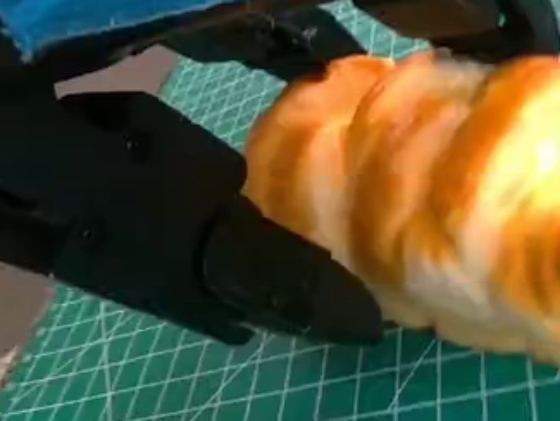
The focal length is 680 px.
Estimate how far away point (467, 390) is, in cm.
13.9
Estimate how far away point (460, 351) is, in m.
0.147
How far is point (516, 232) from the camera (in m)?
0.122
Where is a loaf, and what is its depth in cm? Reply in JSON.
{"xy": [522, 201], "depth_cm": 12.3}
